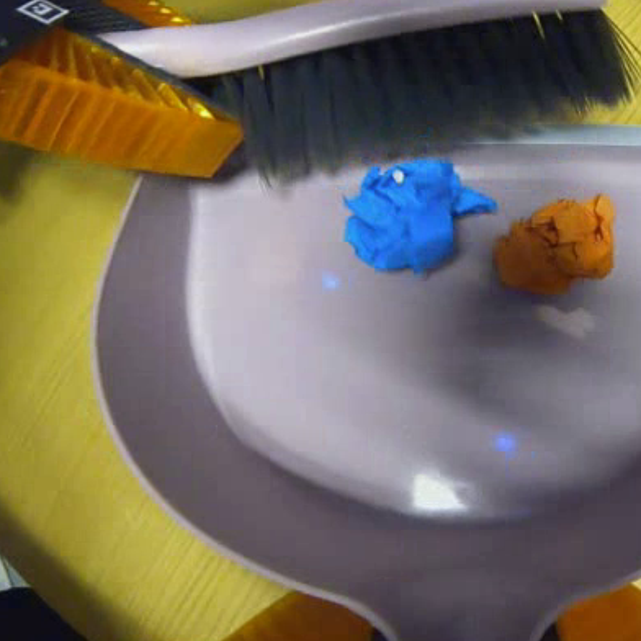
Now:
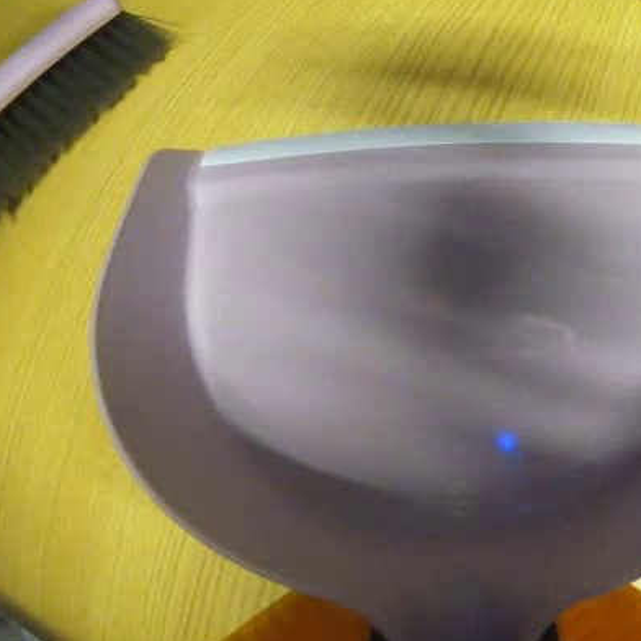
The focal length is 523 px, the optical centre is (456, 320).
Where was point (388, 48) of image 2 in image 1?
hidden
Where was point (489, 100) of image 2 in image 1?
hidden
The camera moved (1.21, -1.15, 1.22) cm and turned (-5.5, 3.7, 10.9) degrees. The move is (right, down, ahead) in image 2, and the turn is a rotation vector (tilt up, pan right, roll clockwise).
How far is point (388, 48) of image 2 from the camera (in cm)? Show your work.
Match in image 1: hidden, so can't triangulate
Estimated depth ≈ 20.0 cm
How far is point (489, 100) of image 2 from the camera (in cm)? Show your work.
Match in image 1: hidden, so can't triangulate
Estimated depth ≈ 18.9 cm
